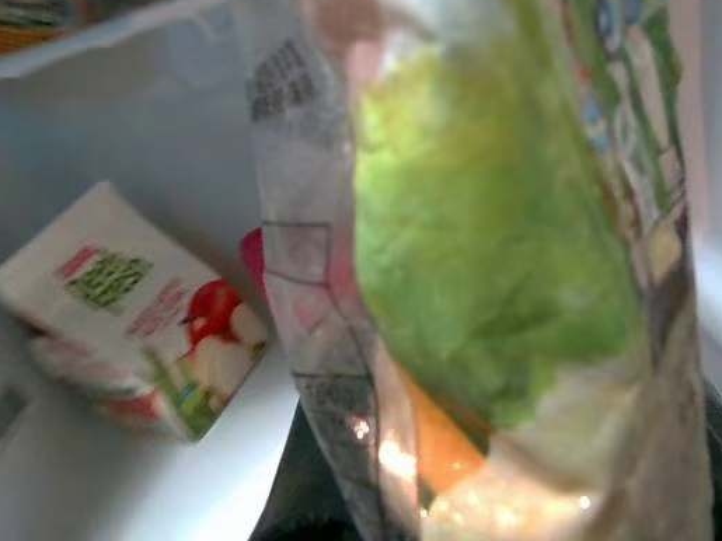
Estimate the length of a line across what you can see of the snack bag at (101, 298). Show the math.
Actual size ≈ 11.5 cm
Opposite edges: (32, 241), (226, 401)
Size in the image = sqrt((226 - 32)^2 + (401 - 241)^2) = 251 px
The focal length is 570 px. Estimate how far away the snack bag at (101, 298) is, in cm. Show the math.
Distance = focal length * actual size / size in the image = 570 * 11.5 / 251 = 26.1 cm
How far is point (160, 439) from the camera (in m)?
0.27
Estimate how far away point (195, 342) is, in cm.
27.8
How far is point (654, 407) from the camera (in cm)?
6.2
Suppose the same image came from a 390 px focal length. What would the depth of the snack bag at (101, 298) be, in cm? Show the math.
Distance = focal length * actual size / size in the image = 390 * 11.5 / 251 = 17.9 cm
